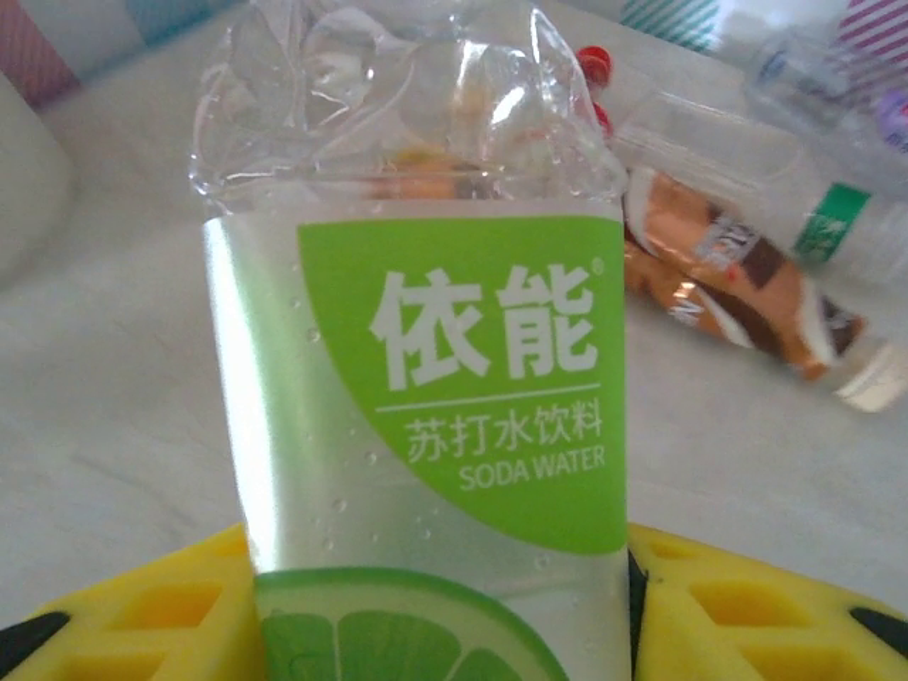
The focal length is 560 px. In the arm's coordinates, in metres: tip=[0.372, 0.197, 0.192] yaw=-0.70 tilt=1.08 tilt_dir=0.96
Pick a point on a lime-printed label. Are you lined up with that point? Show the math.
Lime-printed label: at (474, 329)
Spot straight below the gripper: (456, 552)
Error right in the image ≈ 0.009 m
Error up in the image ≈ 0.013 m
Image right, in the arm's axes = (cos(yaw), sin(yaw)) = (cos(-0.70), sin(-0.70)) = (0.765, -0.644)
Image up, in the arm's axes = (-sin(yaw), cos(yaw)) = (0.644, 0.765)
Move = error right × image right + error up × image up = 0.009 × (0.765, -0.644) + 0.013 × (0.644, 0.765) = (0.015, 0.004) m
Target = tip + move = (0.372, 0.197) + (0.015, 0.004) = (0.387, 0.201) m
Distance to move = √(0.015² + 0.004²) = 0.016 m
Lined up (within 0.02 m)? 0.016 < 0.02, so yes
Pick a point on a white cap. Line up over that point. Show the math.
White cap: at (881, 382)
Spot straight below the gripper: (456, 552)
Error right in the image ≈ 0.172 m
Error up in the image ≈ 0.104 m
Image right, in the arm's axes = (cos(yaw), sin(yaw)) = (cos(-0.70), sin(-0.70)) = (0.765, -0.644)
Image up, in the arm's axes = (-sin(yaw), cos(yaw)) = (0.644, 0.765)
Move = error right × image right + error up × image up = 0.172 × (0.765, -0.644) + 0.104 × (0.644, 0.765) = (0.199, -0.031) m
Target = tip + move = (0.372, 0.197) + (0.199, -0.031) = (0.571, 0.166) m
Distance to move = √(0.199² + (-0.031)²) = 0.201 m
Lined up before the move (within 0.02 m)? 0.201 ≥ 0.02, so no
